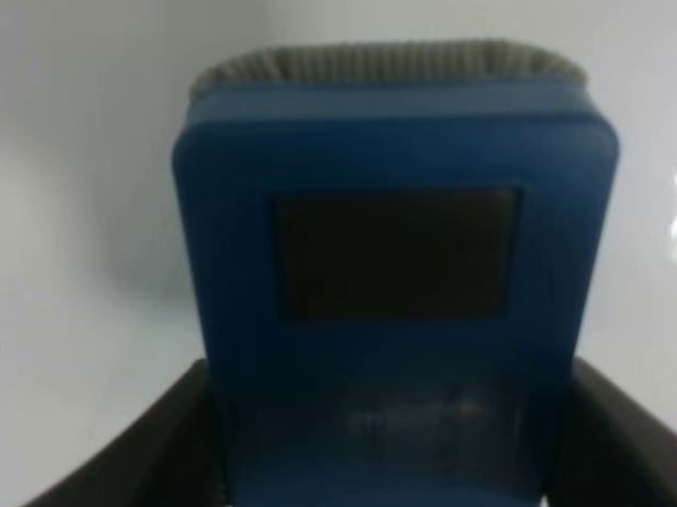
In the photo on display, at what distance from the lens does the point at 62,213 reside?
0.16 metres

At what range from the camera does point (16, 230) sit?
6.28 inches

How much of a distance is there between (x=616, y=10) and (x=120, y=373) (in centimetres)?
14.7

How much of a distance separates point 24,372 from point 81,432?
0.02 meters

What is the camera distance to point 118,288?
6.62 inches

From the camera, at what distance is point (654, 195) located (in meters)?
0.16

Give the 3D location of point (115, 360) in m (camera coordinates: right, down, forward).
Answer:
(-0.058, 0.028, 0.178)

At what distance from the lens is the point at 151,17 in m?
0.14

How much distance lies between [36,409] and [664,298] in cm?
16.7

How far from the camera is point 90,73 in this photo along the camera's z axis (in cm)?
14.7

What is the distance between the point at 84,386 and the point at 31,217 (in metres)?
0.05

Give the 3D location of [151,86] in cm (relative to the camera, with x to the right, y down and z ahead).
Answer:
(-4.1, -3.6, 14.7)

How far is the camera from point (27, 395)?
0.18m

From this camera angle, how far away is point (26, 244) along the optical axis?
0.530ft

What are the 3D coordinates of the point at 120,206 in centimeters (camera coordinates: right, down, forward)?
(-5.1, -1.1, 15.9)

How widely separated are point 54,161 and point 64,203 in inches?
0.40

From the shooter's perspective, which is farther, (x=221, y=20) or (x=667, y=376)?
(x=667, y=376)

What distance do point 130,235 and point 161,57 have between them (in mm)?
43

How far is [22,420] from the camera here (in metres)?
0.19
